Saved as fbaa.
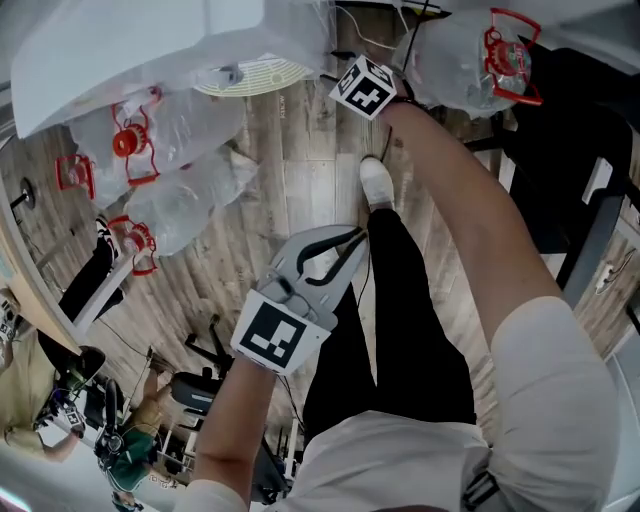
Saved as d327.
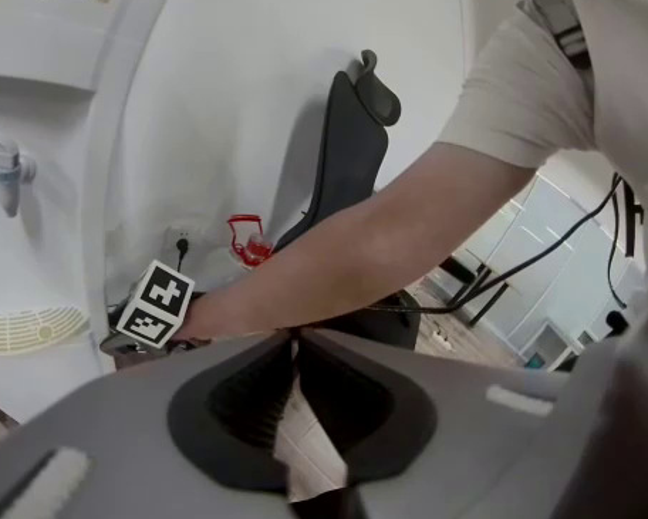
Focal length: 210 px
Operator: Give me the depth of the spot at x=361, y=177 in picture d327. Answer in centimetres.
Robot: 78.1 cm
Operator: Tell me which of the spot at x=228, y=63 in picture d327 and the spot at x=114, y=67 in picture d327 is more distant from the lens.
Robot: The spot at x=228, y=63 in picture d327
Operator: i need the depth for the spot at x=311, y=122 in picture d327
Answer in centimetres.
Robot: 61.2 cm
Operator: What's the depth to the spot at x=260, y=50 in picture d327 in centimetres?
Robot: 34.3 cm
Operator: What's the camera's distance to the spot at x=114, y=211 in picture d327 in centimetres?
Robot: 34.5 cm
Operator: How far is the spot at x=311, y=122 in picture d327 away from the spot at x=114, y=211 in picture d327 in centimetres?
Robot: 62.9 cm
